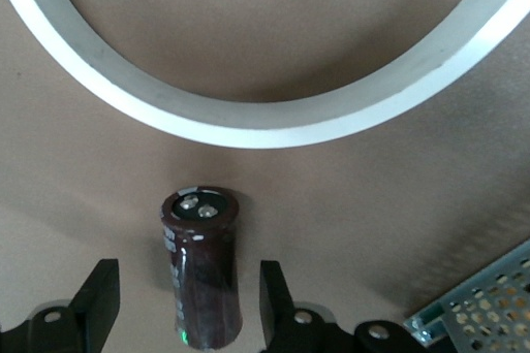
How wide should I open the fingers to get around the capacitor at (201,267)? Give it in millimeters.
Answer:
approx. 25 mm
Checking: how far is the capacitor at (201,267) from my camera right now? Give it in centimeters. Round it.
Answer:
approx. 14 cm
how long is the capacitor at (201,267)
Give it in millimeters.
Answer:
approx. 65 mm
